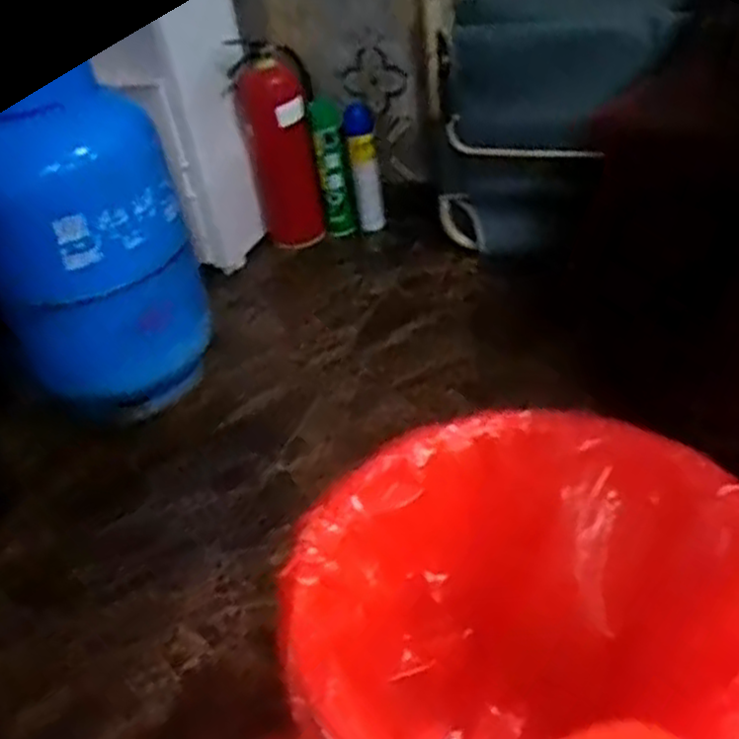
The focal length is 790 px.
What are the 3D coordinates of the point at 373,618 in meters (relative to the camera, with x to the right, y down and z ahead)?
(0.004, 0.221, 0.697)

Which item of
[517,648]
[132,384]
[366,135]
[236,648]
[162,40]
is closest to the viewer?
[517,648]

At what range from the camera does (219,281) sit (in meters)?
1.585

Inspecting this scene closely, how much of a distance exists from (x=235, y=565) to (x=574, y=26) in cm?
114.8

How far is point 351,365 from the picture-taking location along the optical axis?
1434mm

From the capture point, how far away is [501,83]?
60.07 inches

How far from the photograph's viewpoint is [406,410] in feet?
4.293

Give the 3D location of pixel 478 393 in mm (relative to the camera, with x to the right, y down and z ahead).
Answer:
(188, 42, 1357)

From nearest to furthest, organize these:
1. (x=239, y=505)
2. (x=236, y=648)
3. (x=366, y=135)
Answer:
(x=236, y=648) < (x=239, y=505) < (x=366, y=135)

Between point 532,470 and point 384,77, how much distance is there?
1220 millimetres

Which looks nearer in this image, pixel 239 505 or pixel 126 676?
pixel 126 676

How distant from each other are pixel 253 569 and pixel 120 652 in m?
0.197

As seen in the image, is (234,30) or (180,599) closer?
(180,599)

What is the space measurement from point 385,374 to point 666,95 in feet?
2.143

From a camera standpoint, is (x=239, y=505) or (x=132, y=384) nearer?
(x=239, y=505)

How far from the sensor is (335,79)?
5.689 ft

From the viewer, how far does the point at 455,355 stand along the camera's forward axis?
1.416m

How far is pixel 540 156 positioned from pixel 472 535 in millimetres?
1079

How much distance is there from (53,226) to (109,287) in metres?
0.119

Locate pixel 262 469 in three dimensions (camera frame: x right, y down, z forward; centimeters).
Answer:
(-16.5, 15.5, 121.5)

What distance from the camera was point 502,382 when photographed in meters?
1.378

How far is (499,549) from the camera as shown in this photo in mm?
772

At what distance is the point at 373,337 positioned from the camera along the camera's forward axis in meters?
1.474
